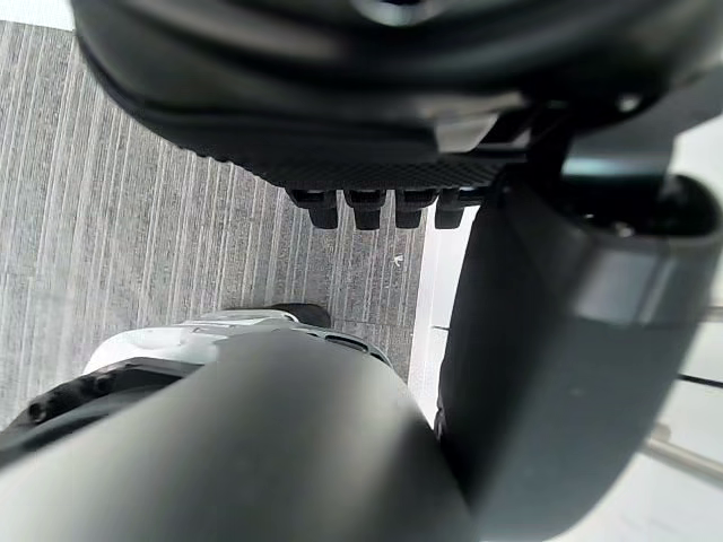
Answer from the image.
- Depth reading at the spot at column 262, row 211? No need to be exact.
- 612mm
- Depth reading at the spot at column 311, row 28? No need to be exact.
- 41mm
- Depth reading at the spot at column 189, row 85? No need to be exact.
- 48mm
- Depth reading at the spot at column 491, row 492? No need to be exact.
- 65mm
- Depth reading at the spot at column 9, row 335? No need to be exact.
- 559mm
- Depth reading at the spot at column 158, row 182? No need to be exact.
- 585mm
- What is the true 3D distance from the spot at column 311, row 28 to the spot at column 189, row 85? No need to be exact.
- 20mm
